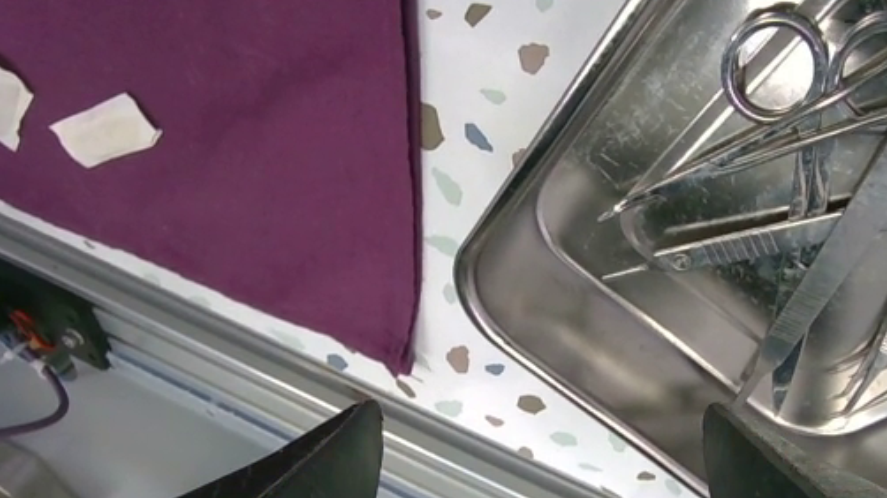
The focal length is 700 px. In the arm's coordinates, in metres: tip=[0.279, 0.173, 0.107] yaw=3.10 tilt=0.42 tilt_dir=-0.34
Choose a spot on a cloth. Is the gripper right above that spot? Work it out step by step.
Cloth: at (253, 18)
Where the gripper would land: (666, 190)
Offset right in the picture ≈ -0.147 m
Offset up in the picture ≈ 0.033 m
Picture right, in the arm's axes = (cos(yaw), sin(yaw)) = (cos(3.10), sin(3.10)) = (-0.999, 0.042)
Picture up, in the arm's axes = (-sin(yaw), cos(yaw)) = (-0.042, -0.999)
Move = offset right · picture right + offset up · picture up = -0.147 · (-0.999, 0.042) + 0.033 · (-0.042, -0.999) = (0.145, -0.039) m
Goal = tip + move = (0.279, 0.173) + (0.145, -0.039) = (0.424, 0.134) m
Distance to move = √(0.145² + (-0.039)²) = 0.150 m
Lined up (within 0.02 m)? 0.150 ≥ 0.02, so no
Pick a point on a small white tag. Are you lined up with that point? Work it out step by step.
Small white tag: at (106, 133)
Where the gripper would land: (666, 190)
Offset right in the picture ≈ -0.256 m
Offset up in the picture ≈ -0.032 m (measured in the arm's xy plane; from this camera angle, the point appears above the landing spot)
Picture right, in the arm's axes = (cos(yaw), sin(yaw)) = (cos(3.10), sin(3.10)) = (-0.999, 0.042)
Picture up, in the arm's axes = (-sin(yaw), cos(yaw)) = (-0.042, -0.999)
Move = offset right · picture right + offset up · picture up = -0.256 · (-0.999, 0.042) + (-0.032) · (-0.042, -0.999) = (0.257, 0.021) m
Goal = tip + move = (0.279, 0.173) + (0.257, 0.021) = (0.536, 0.194) m
Distance to move = √(0.257² + 0.021²) = 0.258 m
Lined up (within 0.02 m)? 0.258 ≥ 0.02, so no
